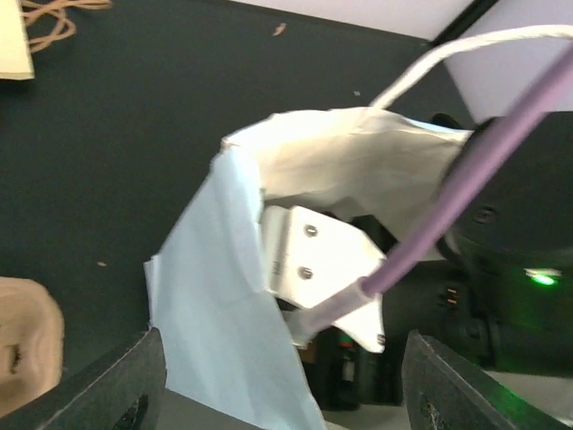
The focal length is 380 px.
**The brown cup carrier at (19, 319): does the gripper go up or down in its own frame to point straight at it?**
down

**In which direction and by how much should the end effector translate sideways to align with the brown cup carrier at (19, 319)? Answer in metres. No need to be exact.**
left by 0.21 m

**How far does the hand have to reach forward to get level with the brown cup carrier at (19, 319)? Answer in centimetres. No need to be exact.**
15 cm

